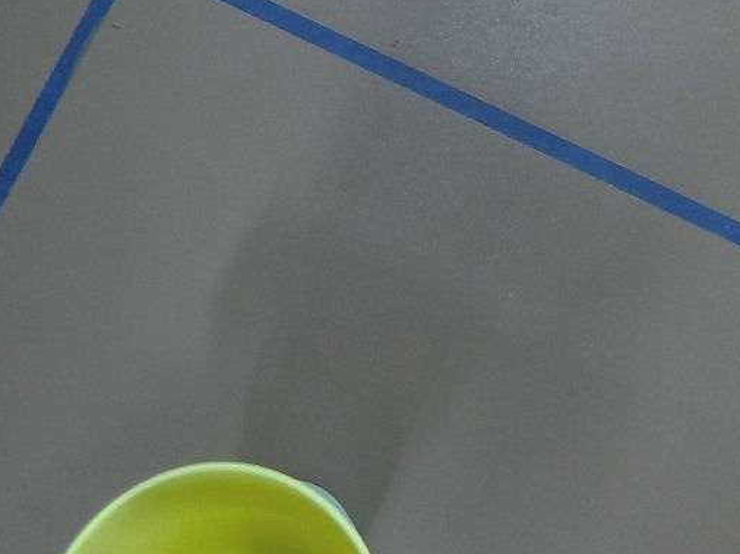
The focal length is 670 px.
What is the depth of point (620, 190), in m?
0.314
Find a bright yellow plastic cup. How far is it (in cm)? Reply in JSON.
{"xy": [217, 538], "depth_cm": 20.3}
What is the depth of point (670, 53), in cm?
31.8
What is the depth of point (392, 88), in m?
0.317
